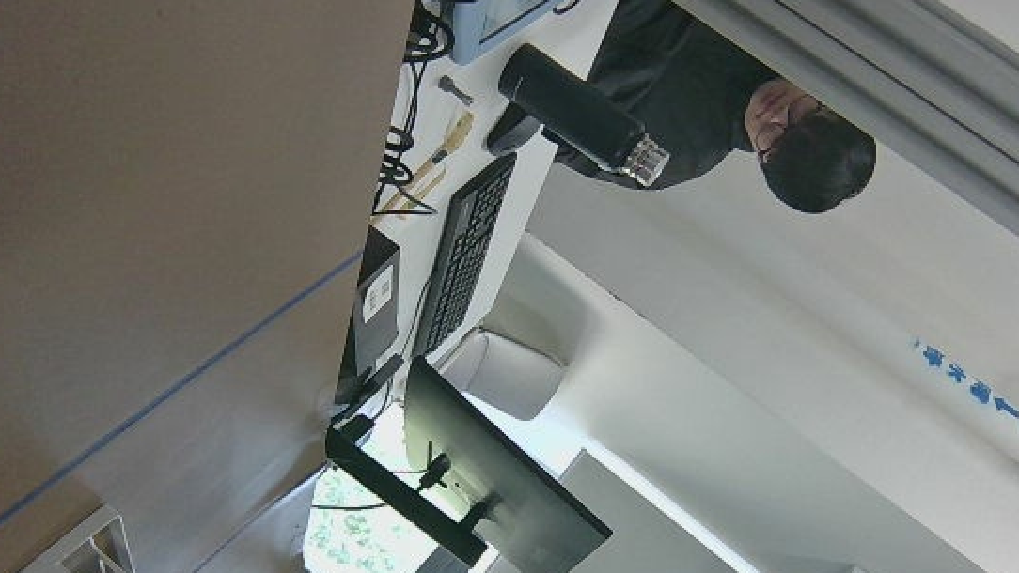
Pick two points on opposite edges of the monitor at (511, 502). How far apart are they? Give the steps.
Actual size ≈ 31.2 cm
Endpoints: (404, 405), (576, 562)
Apparent size = sqrt((576 - 404)^2 + (562 - 405)^2) = 233 px
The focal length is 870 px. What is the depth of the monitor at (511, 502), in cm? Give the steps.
Distance from the camera = focal length * actual size / apparent size = 870 * 31.2 / 233 = 116.5 cm
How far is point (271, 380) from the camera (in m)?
0.810
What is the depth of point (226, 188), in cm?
54.8
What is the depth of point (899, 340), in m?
2.392
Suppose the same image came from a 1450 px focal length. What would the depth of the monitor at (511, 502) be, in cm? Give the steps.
Distance from the camera = focal length * actual size / apparent size = 1450 * 31.2 / 233 = 194.2 cm
